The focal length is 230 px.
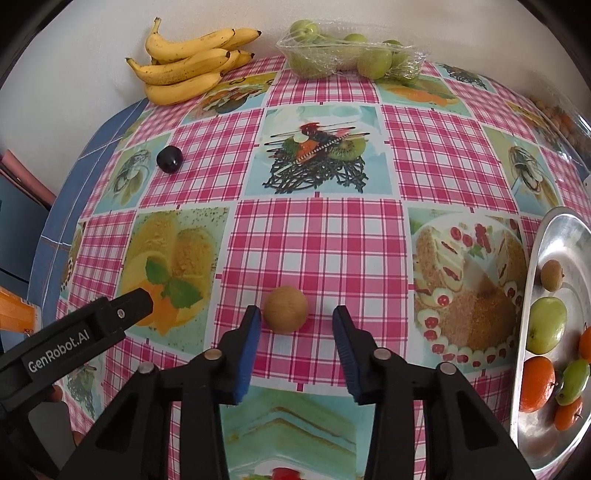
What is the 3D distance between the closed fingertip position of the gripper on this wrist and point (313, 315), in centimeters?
1.0

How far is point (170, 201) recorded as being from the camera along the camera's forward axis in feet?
0.617

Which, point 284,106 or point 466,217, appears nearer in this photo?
point 466,217

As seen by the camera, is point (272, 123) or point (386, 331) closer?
point (386, 331)

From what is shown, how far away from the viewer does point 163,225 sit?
0.587ft

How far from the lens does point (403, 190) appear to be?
0.150m

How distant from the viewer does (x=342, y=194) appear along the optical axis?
157 millimetres

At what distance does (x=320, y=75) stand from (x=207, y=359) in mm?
299

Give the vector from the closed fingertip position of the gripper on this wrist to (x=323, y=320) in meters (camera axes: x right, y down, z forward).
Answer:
(0.016, 0.003, 0.000)

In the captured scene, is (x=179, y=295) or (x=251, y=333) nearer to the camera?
(x=251, y=333)

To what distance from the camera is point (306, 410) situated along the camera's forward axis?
11.1cm

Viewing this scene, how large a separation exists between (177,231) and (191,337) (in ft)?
0.292

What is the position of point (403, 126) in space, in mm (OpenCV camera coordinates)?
(103, -122, 173)

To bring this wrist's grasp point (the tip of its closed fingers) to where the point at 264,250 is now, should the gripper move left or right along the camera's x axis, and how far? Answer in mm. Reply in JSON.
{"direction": "left", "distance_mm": 21}

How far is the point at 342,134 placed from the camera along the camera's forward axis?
179mm

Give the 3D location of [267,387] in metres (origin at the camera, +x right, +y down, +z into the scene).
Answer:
(-0.016, 0.080, 0.120)

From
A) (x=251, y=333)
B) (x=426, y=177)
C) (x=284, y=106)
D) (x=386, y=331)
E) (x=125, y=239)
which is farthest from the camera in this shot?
(x=284, y=106)

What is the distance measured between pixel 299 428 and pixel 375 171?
0.187 meters

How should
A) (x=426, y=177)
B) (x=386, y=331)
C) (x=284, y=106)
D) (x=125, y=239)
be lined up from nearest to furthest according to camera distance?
(x=386, y=331)
(x=426, y=177)
(x=125, y=239)
(x=284, y=106)

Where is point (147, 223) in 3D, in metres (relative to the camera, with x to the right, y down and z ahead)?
(-0.142, -0.029, 0.185)

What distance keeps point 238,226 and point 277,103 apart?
0.155 metres

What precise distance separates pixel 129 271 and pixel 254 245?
13.0 centimetres

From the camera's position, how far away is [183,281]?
156 mm

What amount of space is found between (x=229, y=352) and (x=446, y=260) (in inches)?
5.47

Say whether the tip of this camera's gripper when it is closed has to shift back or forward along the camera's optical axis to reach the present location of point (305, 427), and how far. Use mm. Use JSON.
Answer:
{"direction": "back", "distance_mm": 23}

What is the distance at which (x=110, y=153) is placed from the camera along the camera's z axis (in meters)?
0.277

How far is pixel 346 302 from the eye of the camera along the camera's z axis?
0.430 ft
